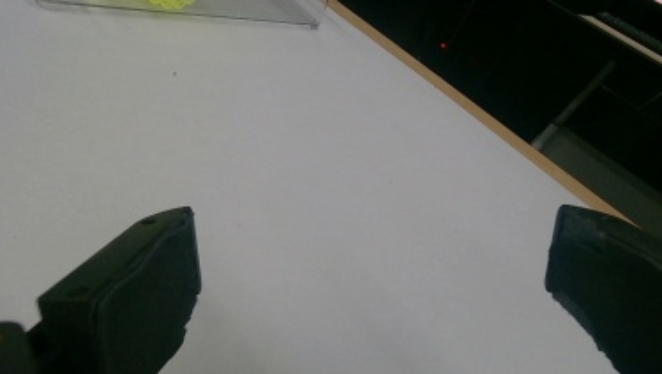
Question: Next: depth of the box at (x=232, y=9) minus depth of the surface at (x=89, y=172). I need it in mm.
Answer: by 168 millimeters

Question: Tell me the distance between the camera and the surface at (x=364, y=46). I need it in mm.
Answer: Its depth is about 432 millimeters.

Question: How far does the surface at (x=186, y=244) lie from the point of view of this shot in mm?
Answer: Roughly 85 millimeters from the viewpoint.

Question: Estimate the camera's range to the surface at (x=549, y=217). I need it in mm.
Answer: 310 millimeters, roughly.

Question: what is distance between the surface at (x=198, y=207) and the box at (x=232, y=9)
I need it in mm.
Answer: Somewhere around 233 millimeters.

